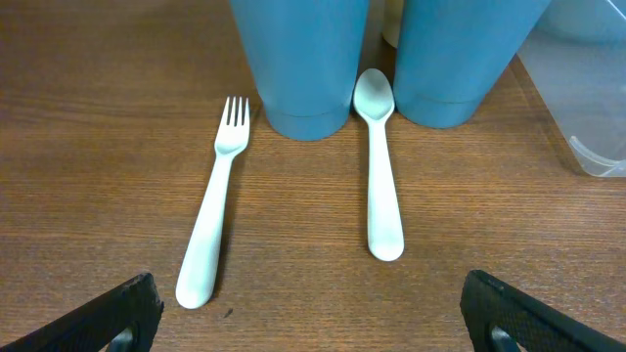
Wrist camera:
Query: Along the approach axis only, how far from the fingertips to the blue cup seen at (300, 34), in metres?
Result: 0.114 m forward.
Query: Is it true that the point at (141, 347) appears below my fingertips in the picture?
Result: Yep.
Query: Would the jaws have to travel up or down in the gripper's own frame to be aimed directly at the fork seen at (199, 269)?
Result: It's down.
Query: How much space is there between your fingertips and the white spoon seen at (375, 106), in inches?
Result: My estimate: 7.5 in.
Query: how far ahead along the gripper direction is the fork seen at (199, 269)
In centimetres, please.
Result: Approximately 7.5 cm.
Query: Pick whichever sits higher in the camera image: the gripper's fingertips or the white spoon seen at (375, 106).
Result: The white spoon seen at (375, 106) is higher in the camera image.
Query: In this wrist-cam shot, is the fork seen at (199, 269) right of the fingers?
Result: nope
